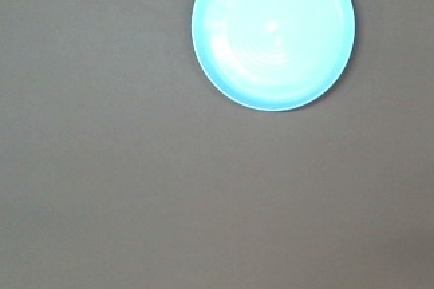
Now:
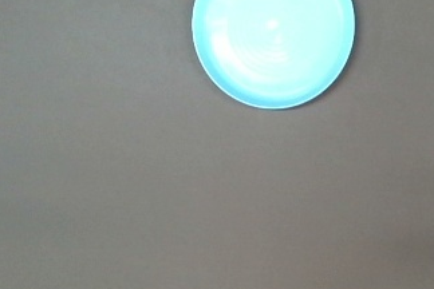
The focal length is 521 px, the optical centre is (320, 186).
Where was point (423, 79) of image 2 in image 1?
[424, 81]
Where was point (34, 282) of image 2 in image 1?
[33, 285]
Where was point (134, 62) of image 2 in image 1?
[133, 64]
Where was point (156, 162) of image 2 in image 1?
[155, 164]
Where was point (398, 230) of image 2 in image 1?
[398, 233]
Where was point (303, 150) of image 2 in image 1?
[303, 152]
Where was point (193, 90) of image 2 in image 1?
[193, 92]
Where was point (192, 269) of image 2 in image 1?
[191, 272]
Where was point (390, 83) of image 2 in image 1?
[390, 85]
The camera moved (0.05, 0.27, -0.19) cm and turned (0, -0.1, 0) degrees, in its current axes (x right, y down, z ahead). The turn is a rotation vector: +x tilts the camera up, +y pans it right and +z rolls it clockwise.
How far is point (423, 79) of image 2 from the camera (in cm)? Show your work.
Match in image 1: (424, 81)
Lens distortion: small
Corrected for the turn = (424, 81) rotated by (0, 0.1, 0) degrees = (425, 81)
Shift in x = 425 − 423 = 2 px, too small to triangulate
Depth by eye ≈ 60.4 cm
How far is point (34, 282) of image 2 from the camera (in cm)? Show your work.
Match in image 1: (33, 285)
Lens distortion: small
Corrected for the turn = (33, 285) rotated by (0, 0.1, 0) degrees = (34, 285)
Shift in y = 285 − 282 = 3 px, too small to triangulate
Depth by eye ≈ 67.5 cm
